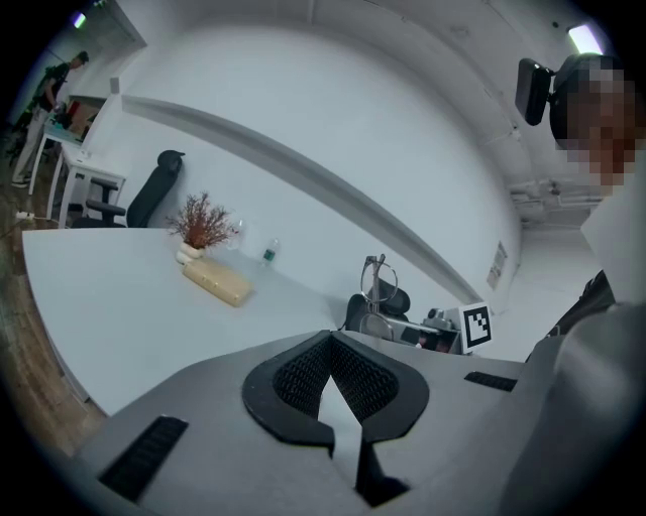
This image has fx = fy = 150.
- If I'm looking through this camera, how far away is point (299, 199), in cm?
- 96.6 cm
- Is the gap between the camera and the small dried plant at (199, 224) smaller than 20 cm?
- Nope
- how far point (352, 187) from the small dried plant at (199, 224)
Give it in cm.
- 81.2 cm
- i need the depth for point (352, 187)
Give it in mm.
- 884 mm
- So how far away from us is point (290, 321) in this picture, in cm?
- 53.2 cm
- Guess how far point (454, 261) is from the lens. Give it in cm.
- 109.8 cm
